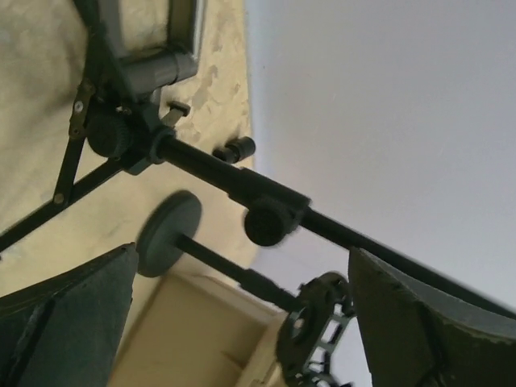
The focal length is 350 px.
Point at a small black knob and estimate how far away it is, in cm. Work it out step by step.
Position in the image: (110, 136)
Endpoints: (87, 135), (131, 135)
Span in the image = 131 − 87 = 44 px
Physical span ≈ 2.2 cm
Distance from the camera = focal length × physical span ÷ span in the image = 350 × 2.2 ÷ 44 = 17.5 cm
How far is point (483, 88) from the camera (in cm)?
30.8
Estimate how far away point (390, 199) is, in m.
0.52
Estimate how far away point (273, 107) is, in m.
0.50
